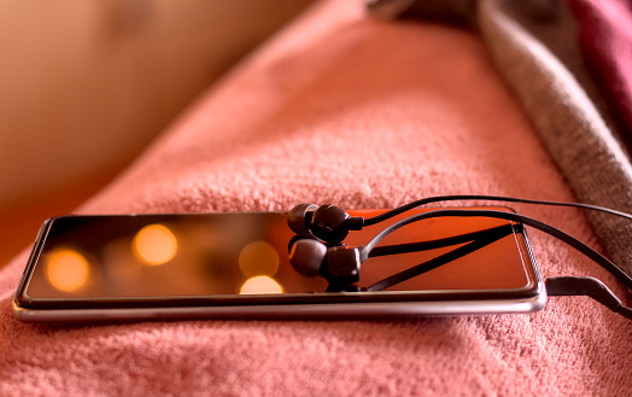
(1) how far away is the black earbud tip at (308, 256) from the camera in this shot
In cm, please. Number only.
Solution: 26.2
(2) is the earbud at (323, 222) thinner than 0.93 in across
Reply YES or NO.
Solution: YES
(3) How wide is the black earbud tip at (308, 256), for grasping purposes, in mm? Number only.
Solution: 11
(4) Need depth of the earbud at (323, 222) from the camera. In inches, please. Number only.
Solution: 10.9
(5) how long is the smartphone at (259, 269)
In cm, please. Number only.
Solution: 16.0
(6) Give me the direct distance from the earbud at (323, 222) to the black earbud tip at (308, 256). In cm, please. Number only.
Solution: 1.9
